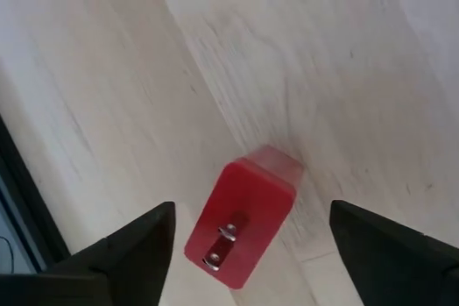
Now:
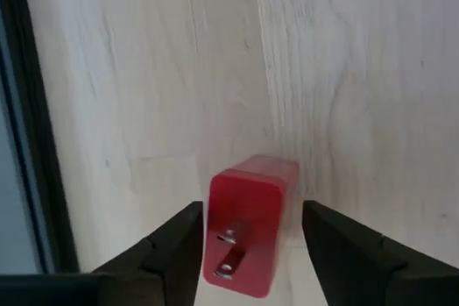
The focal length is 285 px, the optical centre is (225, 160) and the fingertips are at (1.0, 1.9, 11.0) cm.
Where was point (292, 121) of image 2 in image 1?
[257, 143]
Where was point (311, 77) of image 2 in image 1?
[259, 100]
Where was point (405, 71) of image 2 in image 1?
[340, 67]
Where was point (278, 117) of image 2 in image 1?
[243, 144]
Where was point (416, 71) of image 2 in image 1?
[350, 64]
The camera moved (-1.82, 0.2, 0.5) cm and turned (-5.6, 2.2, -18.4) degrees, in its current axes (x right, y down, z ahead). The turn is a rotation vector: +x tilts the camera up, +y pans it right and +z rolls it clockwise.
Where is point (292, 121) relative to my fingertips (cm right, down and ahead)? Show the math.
In image 1: (257, 143)
Lens distortion: small
Corrected for the turn = (257, 143) rotated by (5.6, -2.2, 18.4) degrees = (255, 125)
Parallax in x = 255 - 292 = -37 px
Pixels from centre = 255 - 225 = 30 px
Depth = (focal length * move right - pixels from centre * move ahead) / parallax = (285 * (-1.82) - 30 * 0.5) / (-37) = (-518.7 - 15) / (-37) = -533.7 / (-37) = 14.4 cm
Right of the camera = (x - centre x) * depth / focal length = (292 - 225) * 14.4 / 285 = 3.4 cm
Down from the camera = (y - centre y) * depth / focal length = (121 - 160) * 14.4 / 285 = -2.0 cm
Offset = (right, down, depth) - fingertips = (3.4, -2.0, 14.4) - (1.0, 1.9, 11.0) = (2.4, -3.9, 3.4) cm
Would closing now pinch that exact spot? no
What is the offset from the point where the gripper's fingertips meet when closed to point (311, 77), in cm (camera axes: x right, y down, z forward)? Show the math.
In image 1: (259, 100)
Lens distortion: small
Corrected for the turn = (259, 100) rotated by (5.6, -2.2, 18.4) degrees = (271, 84)
Parallax in x = 271 - 311 = -40 px
Pixels from centre = 271 - 225 = 46 px
Depth = (focal length * move right - pixels from centre * move ahead) / parallax = (285 * (-1.82) - 46 * 0.5) / (-40) = (-518.7 - 23) / (-40) = -541.7 / (-40) = 13.5 cm
Right of the camera = (x - centre x) * depth / focal length = (311 - 225) * 13.5 / 285 = 4.1 cm
Down from the camera = (y - centre y) * depth / focal length = (77 - 160) * 13.5 / 285 = -3.9 cm
Offset = (right, down, depth) - fingertips = (4.1, -3.9, 13.5) - (1.0, 1.9, 11.0) = (3.1, -5.8, 2.5) cm
Would closing now pinch that exact spot? no
